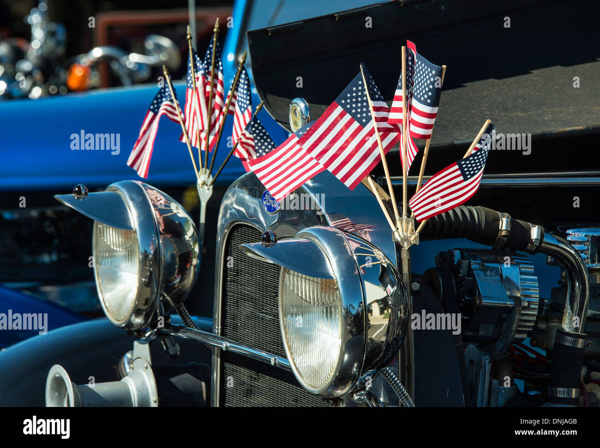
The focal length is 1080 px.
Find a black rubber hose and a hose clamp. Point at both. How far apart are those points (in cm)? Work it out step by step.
Black rubber hose: at (477, 227), depth ≈ 152.6 cm
Hose clamp: at (502, 232), depth ≈ 150.5 cm
Gap across the image ≈ 3.3 cm
Depth gap = 152.6 - 150.5 = 2.1 cm
Total distance = sqrt(gap across the image^2 + depth gap^2) = sqrt(3.3^2 + 2.1^2) = 3.9 cm
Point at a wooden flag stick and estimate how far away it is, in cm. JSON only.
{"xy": [404, 133], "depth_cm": 147.5}
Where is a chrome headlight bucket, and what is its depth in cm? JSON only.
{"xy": [336, 307], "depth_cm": 142.9}
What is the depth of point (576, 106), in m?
1.71
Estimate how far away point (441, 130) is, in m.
1.72
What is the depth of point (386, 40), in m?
1.94
